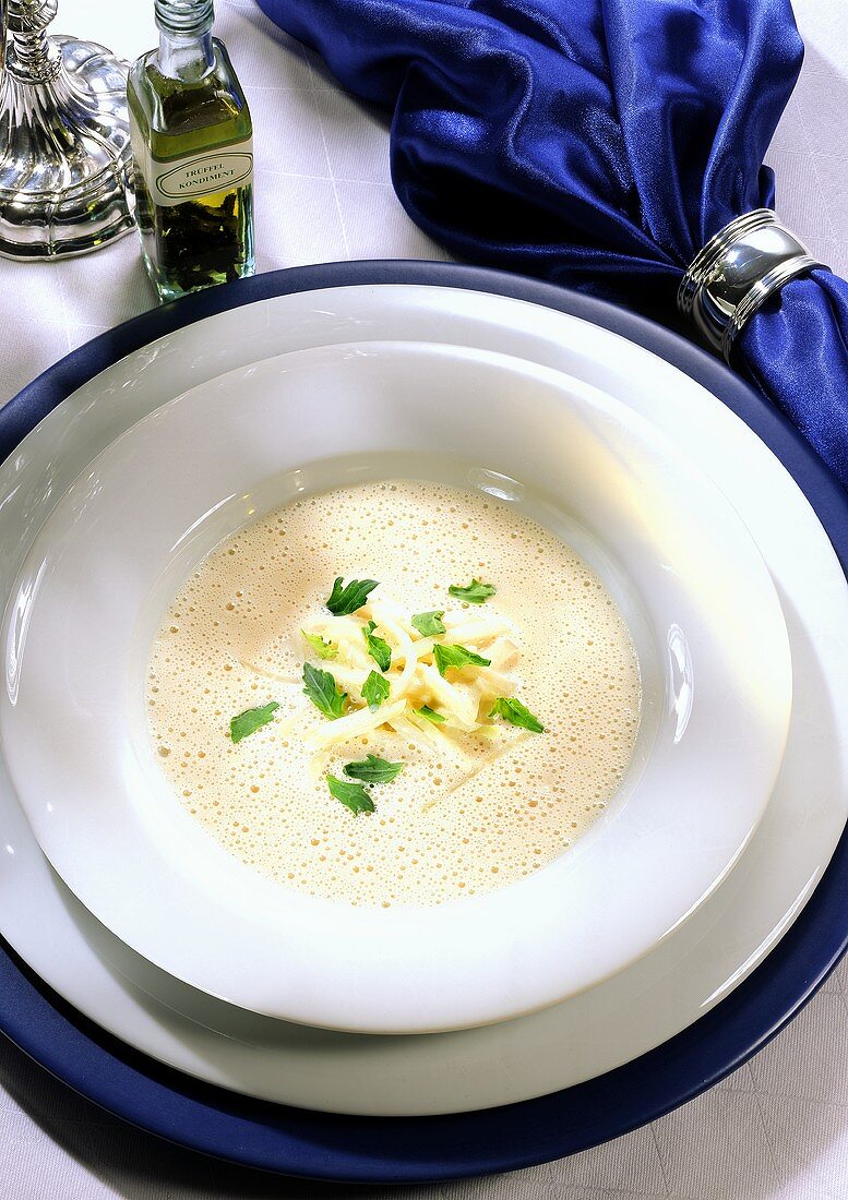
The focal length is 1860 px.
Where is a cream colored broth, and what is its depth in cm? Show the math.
Position in the image: (437, 787)
Opposite edges: (147, 685), (637, 710)
Span in pixels = √((637 − 147)² + (710 − 685)²) = 491 px
Real span ≈ 14.6 cm
Depth = focal length × real span ÷ span in pixels = 1860 × 14.6 ÷ 491 = 55.3 cm
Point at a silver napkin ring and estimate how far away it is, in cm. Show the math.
Position in the image: (740, 275)
Opposite edges: (696, 325), (785, 226)
Span in pixels = √((785 − 696)² + (325 − 226)²) = 133 px
Real span ≈ 4.6 cm
Depth = focal length × real span ÷ span in pixels = 1860 × 4.6 ÷ 133 = 64.3 cm
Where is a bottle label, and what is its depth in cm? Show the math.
Position in the image: (198, 172)
Opposite edges: (145, 182), (252, 163)
Span in pixels = √((252 − 145)² + (182 − 163)²) = 109 px
Real span ≈ 3.6 cm
Depth = focal length × real span ÷ span in pixels = 1860 × 3.6 ÷ 109 = 61.4 cm
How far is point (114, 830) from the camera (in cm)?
51.8
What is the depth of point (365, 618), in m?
0.568
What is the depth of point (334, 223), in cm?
69.7
